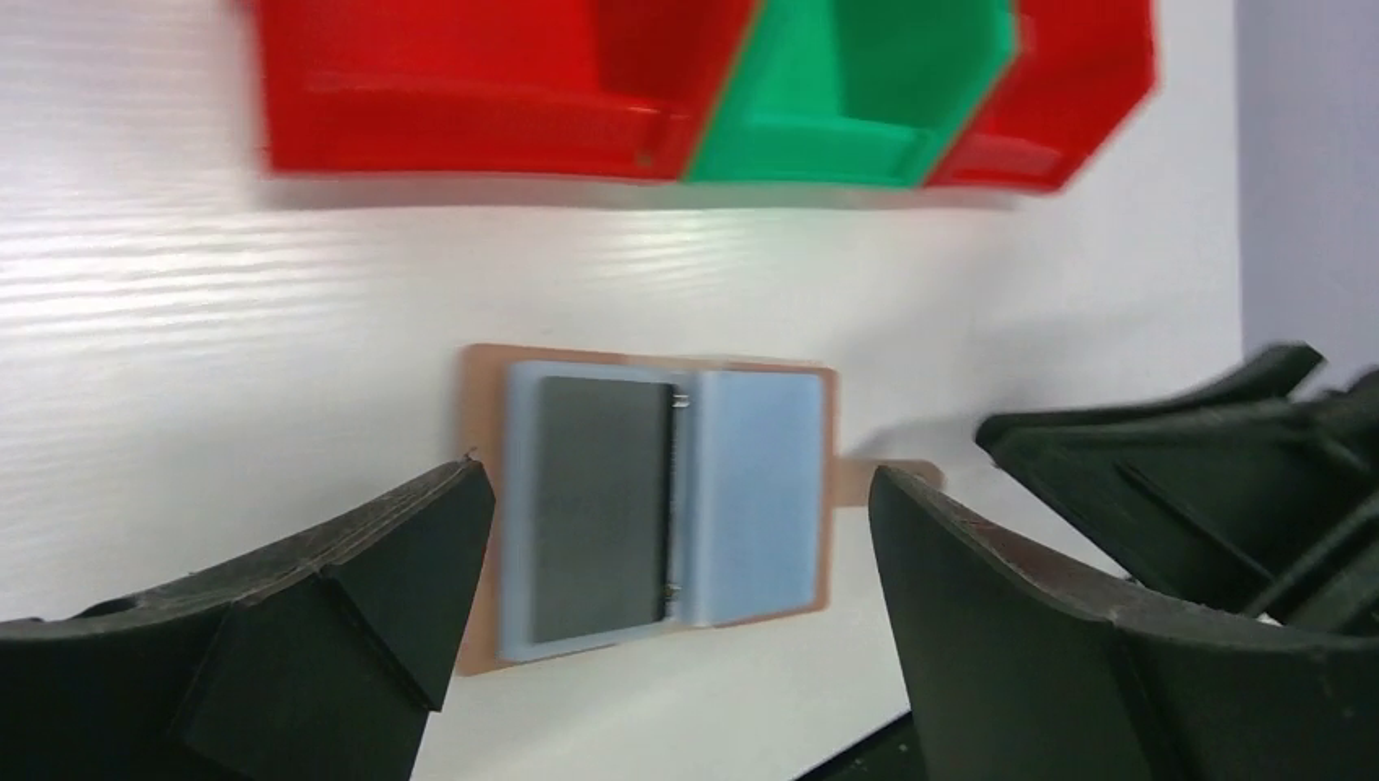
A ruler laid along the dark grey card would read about 8.5cm.
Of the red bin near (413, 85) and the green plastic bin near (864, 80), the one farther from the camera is the green plastic bin.
